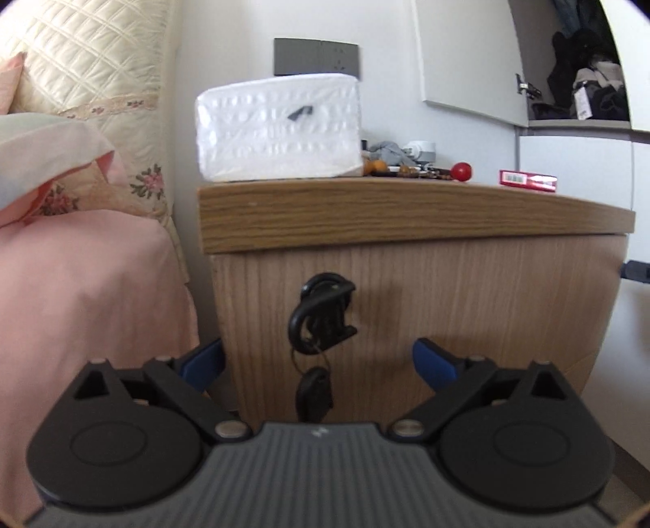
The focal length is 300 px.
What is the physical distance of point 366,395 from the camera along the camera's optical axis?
0.152 meters

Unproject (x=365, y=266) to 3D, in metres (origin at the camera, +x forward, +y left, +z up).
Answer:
(0.128, -0.018, 0.002)

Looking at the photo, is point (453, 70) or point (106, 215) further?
point (453, 70)

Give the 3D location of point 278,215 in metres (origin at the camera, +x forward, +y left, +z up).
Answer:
(0.104, 0.016, 0.019)

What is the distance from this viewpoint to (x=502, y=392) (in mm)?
79

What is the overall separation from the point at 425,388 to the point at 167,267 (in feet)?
0.890

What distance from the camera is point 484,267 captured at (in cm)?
14.5

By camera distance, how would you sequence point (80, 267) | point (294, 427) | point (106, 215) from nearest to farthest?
point (294, 427), point (80, 267), point (106, 215)

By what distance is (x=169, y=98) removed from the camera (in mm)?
387

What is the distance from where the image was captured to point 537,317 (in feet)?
0.569

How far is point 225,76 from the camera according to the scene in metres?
0.437

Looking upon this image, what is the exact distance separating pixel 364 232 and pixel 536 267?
0.130 metres

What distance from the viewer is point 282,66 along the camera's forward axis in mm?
456

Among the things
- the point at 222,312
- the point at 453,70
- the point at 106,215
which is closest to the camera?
the point at 222,312

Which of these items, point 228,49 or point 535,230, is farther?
point 228,49

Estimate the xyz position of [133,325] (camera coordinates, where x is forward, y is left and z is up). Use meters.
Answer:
(0.184, 0.138, -0.040)

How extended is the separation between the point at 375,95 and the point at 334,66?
0.101 meters

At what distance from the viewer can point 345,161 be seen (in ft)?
0.471

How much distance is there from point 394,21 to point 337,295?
674 mm

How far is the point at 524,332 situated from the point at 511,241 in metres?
0.075

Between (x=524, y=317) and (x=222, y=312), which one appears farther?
(x=524, y=317)

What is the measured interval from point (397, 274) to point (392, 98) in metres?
0.539

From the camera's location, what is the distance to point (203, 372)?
11.0 centimetres
